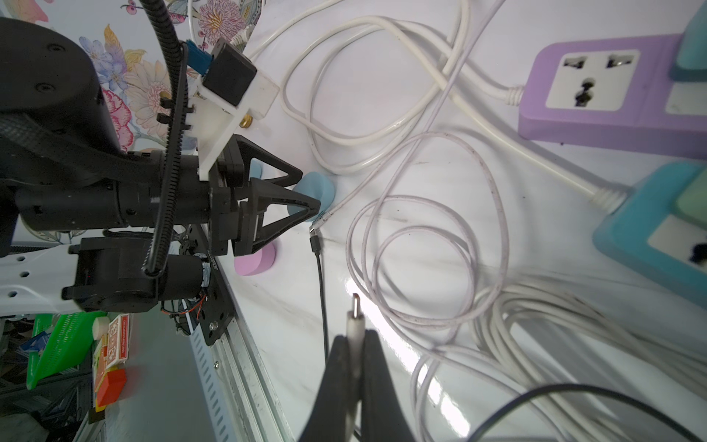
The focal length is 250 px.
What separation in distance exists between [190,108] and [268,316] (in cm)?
23.8

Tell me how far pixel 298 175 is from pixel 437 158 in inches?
5.73

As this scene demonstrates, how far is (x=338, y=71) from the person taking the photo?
0.311 m

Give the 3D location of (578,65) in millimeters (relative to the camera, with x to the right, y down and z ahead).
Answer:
(141, -82, 149)

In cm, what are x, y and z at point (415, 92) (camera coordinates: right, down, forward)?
(6.9, -10.9, 24.1)

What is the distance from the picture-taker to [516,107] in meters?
0.188

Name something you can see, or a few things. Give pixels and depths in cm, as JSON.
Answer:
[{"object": "purple power strip", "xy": [597, 95], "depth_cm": 14.1}, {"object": "white charging plug", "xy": [354, 317], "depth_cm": 8.7}]

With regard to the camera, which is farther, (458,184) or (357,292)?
(357,292)

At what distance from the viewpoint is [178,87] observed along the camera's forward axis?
5.56 inches

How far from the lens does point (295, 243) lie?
11.86 inches

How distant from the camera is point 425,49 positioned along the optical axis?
9.59 inches

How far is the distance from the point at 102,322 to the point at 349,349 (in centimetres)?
83.3

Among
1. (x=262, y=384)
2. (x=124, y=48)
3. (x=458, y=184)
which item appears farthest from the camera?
(x=124, y=48)

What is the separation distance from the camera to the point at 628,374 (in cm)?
13.4

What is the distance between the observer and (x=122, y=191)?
0.558ft

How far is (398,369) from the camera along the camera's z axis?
0.204 metres

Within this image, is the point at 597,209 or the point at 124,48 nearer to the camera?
the point at 597,209

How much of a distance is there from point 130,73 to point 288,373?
0.556 meters
